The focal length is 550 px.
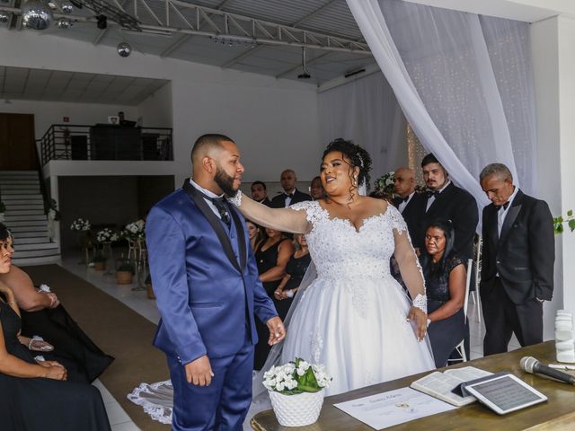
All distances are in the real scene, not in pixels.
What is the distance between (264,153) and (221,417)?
13837 millimetres

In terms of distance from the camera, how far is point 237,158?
2357 millimetres

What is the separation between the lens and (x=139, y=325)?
6.79 metres

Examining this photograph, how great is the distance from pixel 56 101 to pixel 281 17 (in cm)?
1018

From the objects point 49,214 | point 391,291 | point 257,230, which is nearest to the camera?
point 391,291

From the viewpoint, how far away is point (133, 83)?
1573 cm

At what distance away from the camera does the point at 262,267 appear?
4996mm

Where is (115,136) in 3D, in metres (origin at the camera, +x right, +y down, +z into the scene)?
(-4.79, -2.21, 15.40)

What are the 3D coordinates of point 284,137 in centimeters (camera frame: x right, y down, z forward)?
(-9, -230, 1639)

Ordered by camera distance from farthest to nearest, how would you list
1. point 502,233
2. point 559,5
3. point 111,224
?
1. point 111,224
2. point 559,5
3. point 502,233

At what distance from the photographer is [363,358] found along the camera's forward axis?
2686 mm

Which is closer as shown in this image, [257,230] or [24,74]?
[257,230]

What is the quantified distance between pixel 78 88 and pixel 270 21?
24.8 ft

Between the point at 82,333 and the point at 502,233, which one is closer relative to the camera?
the point at 502,233

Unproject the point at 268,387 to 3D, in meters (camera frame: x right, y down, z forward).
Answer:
(-0.07, 0.58, 1.88)

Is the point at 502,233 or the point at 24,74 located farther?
the point at 24,74

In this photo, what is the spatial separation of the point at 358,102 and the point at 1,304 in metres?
12.4

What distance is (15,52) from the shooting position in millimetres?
13352

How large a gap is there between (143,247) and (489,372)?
8875 millimetres

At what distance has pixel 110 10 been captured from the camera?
8.58 meters

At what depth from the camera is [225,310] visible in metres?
2.33

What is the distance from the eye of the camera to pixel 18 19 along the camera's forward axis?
40.3 feet

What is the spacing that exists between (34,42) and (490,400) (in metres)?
14.5
